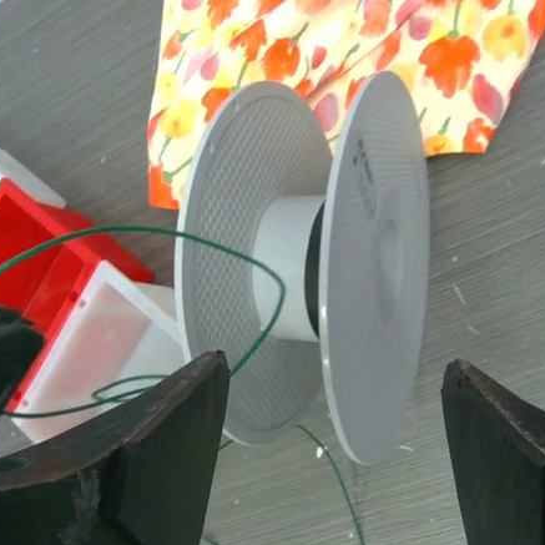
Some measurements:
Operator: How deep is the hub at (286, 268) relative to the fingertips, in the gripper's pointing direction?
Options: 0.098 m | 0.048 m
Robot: 0.098 m
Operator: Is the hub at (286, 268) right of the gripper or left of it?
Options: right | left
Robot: left
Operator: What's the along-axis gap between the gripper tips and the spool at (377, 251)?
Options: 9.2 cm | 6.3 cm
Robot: 9.2 cm
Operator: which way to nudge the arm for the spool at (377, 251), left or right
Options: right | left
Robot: right
